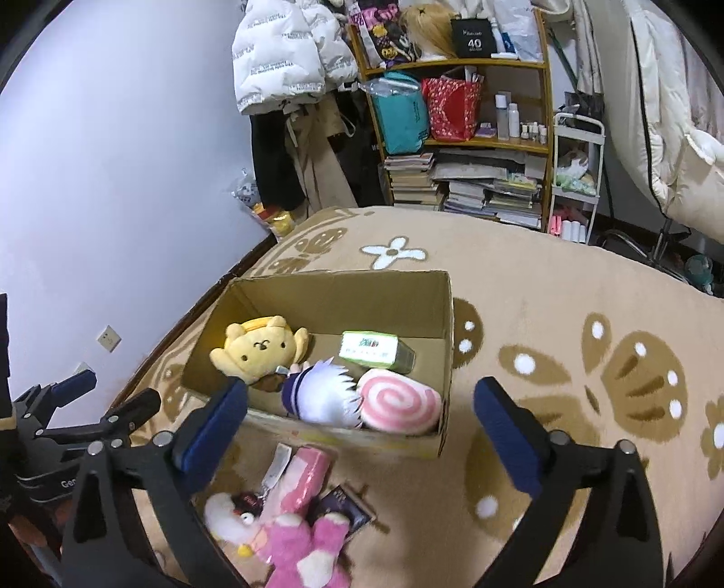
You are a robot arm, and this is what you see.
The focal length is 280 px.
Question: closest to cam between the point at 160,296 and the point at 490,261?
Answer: the point at 490,261

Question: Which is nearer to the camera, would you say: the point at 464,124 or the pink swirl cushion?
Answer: the pink swirl cushion

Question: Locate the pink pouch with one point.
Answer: 306,470

